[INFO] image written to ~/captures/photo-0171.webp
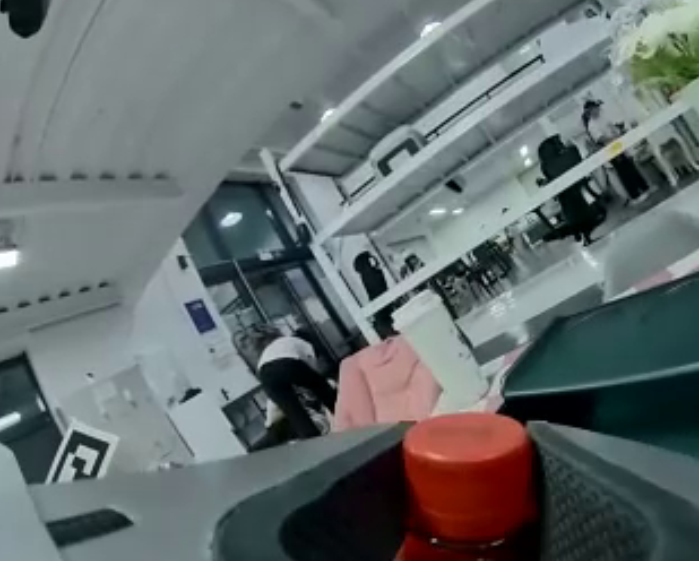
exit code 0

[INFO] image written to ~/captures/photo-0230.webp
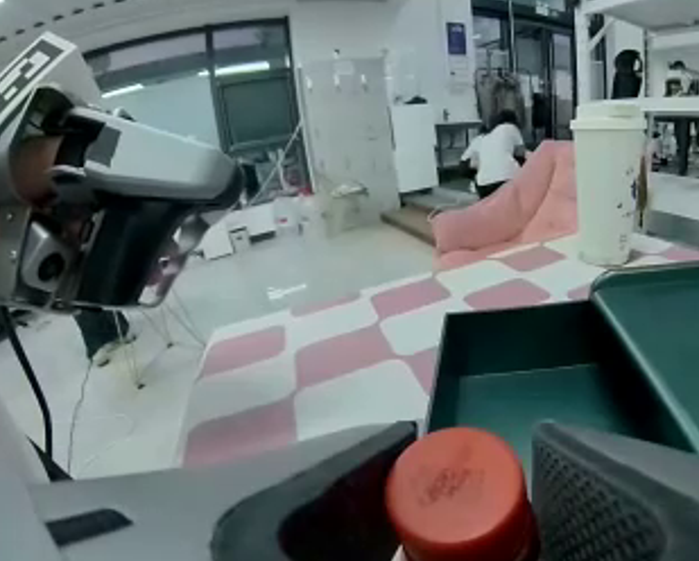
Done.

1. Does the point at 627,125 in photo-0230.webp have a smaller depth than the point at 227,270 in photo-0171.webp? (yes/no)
yes
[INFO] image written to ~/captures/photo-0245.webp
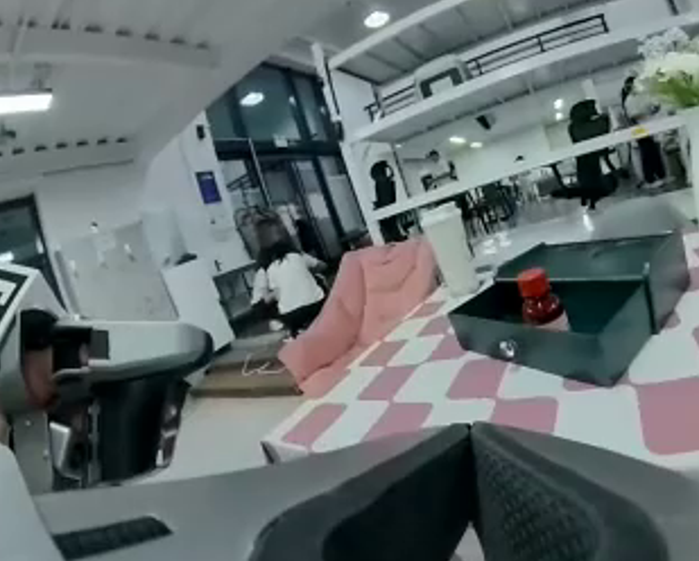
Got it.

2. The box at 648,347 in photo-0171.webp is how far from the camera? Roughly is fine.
0.2 meters
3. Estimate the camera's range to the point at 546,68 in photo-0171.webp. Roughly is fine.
1.0 meters
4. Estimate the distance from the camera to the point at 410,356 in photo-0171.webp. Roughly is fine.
1.4 meters
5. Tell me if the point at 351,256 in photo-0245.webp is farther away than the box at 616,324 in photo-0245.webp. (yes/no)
yes
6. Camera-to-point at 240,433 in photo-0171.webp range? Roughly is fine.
4.2 meters
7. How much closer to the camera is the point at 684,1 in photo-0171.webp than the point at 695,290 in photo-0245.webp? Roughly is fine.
0.1 meters
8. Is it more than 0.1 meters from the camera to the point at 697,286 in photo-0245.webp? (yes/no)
yes
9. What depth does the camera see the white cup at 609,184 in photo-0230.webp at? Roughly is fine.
0.3 meters
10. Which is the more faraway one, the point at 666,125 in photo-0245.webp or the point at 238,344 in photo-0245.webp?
the point at 238,344 in photo-0245.webp
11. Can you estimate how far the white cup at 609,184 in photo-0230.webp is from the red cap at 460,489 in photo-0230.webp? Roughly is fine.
0.4 meters
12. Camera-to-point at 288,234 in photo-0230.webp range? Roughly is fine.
4.2 meters
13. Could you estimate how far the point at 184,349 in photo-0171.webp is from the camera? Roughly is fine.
4.3 meters
